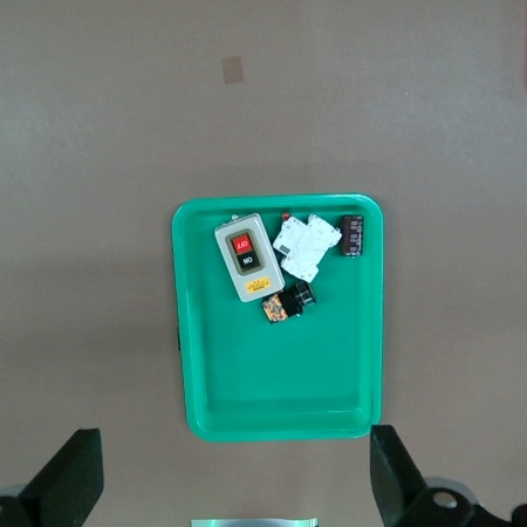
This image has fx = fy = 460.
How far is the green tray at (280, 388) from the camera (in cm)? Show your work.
Physical size ≈ 33.1 cm
Edges: (277, 196), (283, 440)
Size in pixels = sqrt((283 - 277)^2 + (440 - 196)^2) = 244 px
Depth = focal length * physical size / size in pixels = 460 * 33.1 / 244 = 62.4 cm
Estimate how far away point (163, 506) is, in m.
0.675
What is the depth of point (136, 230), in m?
0.588
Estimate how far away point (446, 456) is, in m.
0.652
